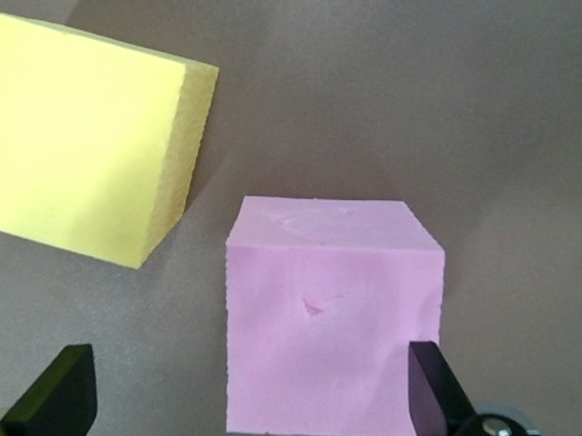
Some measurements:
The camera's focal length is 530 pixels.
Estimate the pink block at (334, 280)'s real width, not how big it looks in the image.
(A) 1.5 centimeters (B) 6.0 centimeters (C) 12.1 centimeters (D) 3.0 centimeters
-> (B)
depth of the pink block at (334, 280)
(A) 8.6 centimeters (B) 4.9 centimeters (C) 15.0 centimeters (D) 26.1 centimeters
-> (C)
